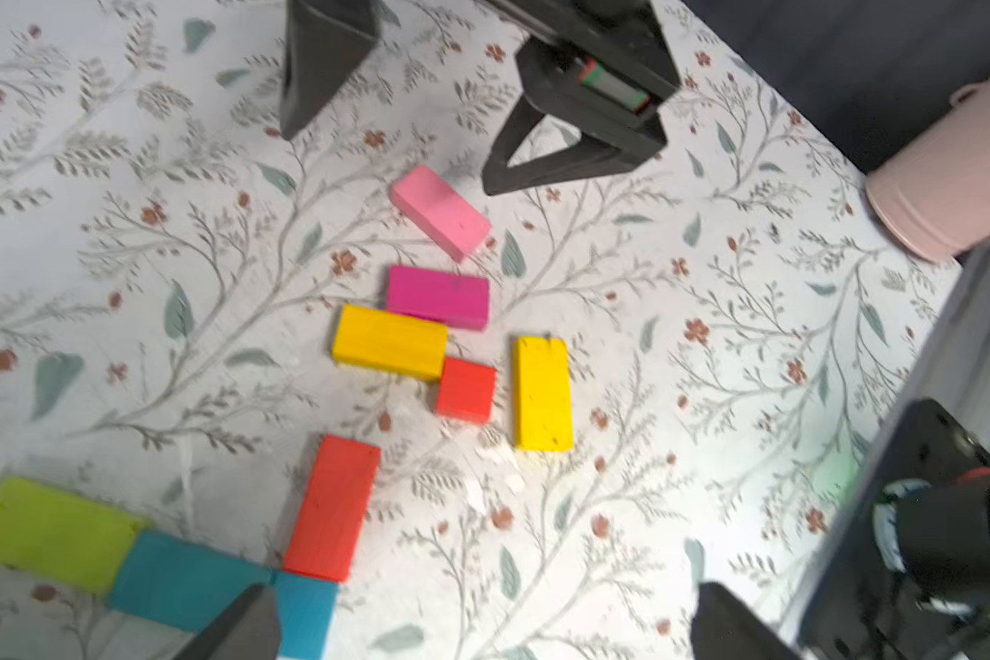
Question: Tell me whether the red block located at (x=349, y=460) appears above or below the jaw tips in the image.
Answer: above

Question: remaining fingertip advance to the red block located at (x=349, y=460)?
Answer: 12.5 cm

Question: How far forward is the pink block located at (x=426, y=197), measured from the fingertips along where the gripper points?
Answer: 24.2 cm

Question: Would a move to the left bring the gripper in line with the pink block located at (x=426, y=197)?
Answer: yes

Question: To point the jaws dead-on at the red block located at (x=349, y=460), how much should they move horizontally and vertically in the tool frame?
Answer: left: 6.5 cm; down: 7.4 cm

